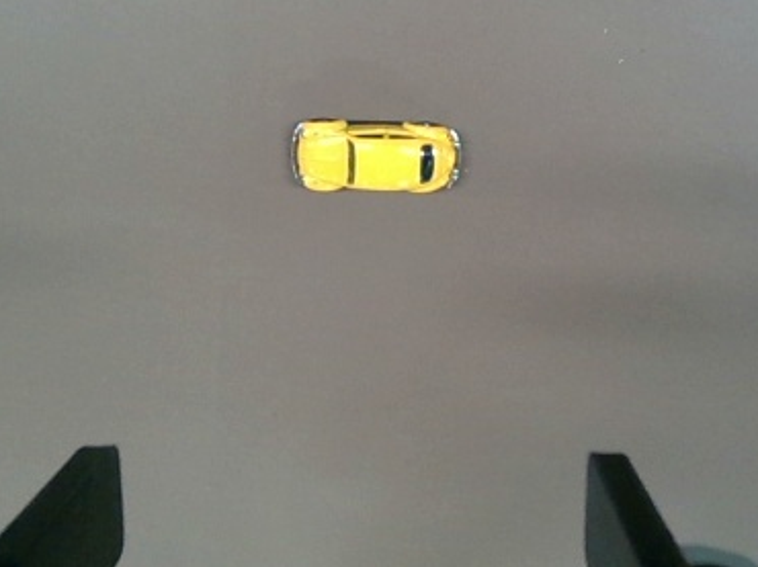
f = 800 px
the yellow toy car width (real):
1.8 in
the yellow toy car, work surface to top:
1.6 in
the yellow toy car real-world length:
4.4 in
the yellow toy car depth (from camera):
20.3 in
